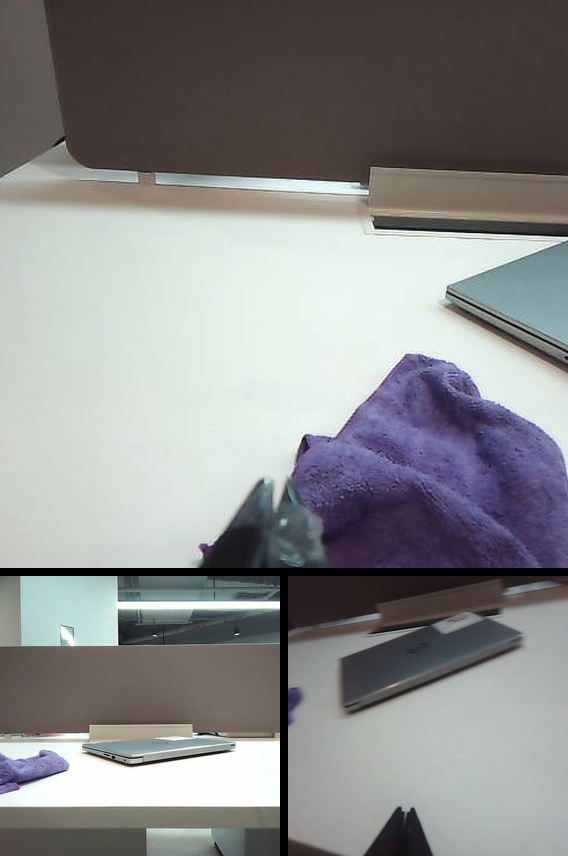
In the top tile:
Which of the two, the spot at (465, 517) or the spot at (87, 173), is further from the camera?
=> spot at (87, 173)
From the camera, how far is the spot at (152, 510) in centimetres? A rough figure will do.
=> 29
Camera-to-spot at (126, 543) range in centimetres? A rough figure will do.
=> 27
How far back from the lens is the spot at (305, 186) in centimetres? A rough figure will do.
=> 82
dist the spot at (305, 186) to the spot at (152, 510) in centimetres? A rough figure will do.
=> 60
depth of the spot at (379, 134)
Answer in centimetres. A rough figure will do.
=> 73
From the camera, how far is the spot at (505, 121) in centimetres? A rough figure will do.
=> 71
